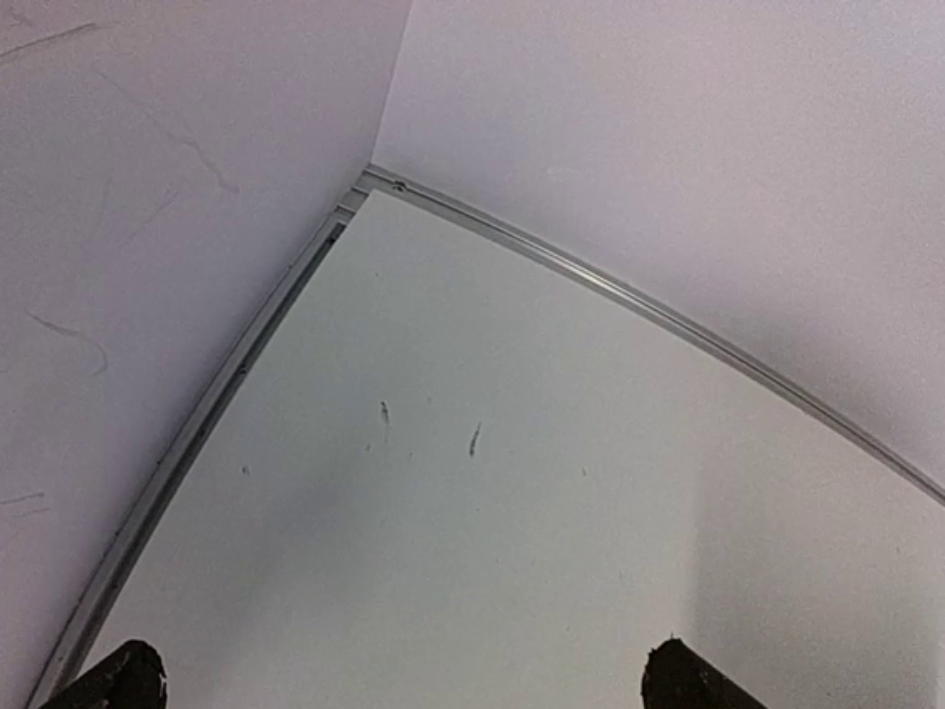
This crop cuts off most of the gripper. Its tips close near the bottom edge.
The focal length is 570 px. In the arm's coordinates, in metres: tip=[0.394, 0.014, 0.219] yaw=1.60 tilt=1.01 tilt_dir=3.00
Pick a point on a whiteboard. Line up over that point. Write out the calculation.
Whiteboard: at (473, 486)
Spot straight below the gripper: (303, 688)
Offset right in the picture ≈ 0.101 m
Offset up in the picture ≈ 0.131 m
Picture right, in the arm's axes = (cos(yaw), sin(yaw)) = (cos(1.60), sin(1.60)) = (-0.029, 1.000)
Picture up, in the arm's axes = (-sin(yaw), cos(yaw)) = (-1.000, -0.029)
Move = offset right × picture right + offset up × picture up = 0.101 × (-0.029, 1.000) + 0.131 × (-1.000, -0.029) = (-0.134, 0.097) m
Goal = tip + move = (0.394, 0.014) + (-0.134, 0.097) = (0.260, 0.111) m
Length of the move = √((-0.134)² + 0.097²) = 0.165 m
Already lined up (within 0.02 m)? 0.165 ≥ 0.02, so no
